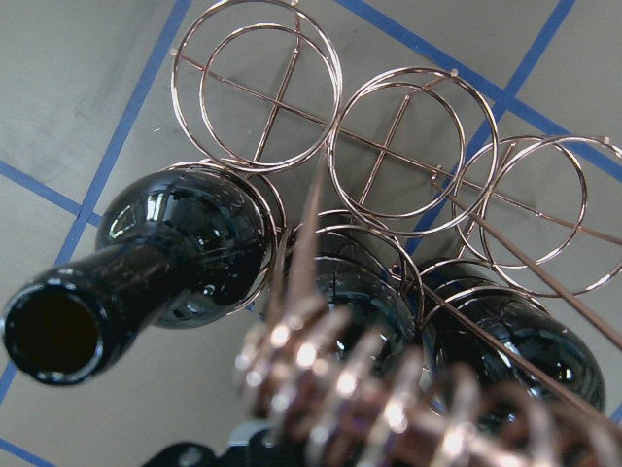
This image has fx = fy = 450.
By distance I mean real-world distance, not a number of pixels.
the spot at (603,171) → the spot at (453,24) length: 0.16 metres.
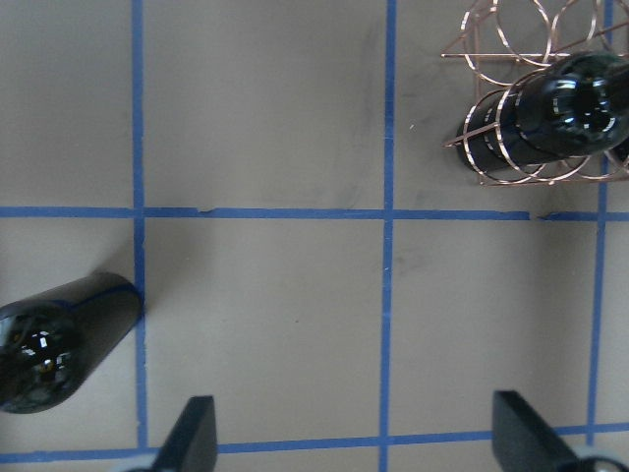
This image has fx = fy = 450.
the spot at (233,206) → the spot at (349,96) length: 0.16 metres.
